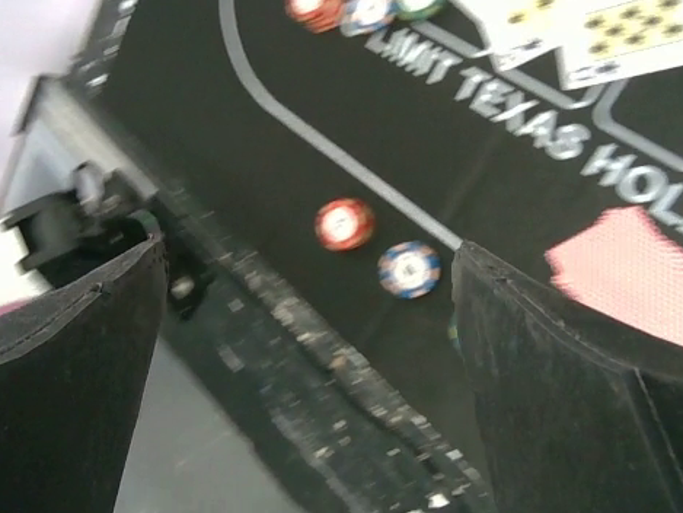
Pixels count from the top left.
Q: Gripper needs clearance from the red-white chip at <345, 222>. Right or left?
A: Left.
Q: Please state how far the red-white chip at <345, 222> has to travel left/right, up/down and forward/back, in directions relative to the camera, to get to the face-up card at <658, 19>.
A: Right 190 millimeters, up 135 millimeters, back 110 millimeters.
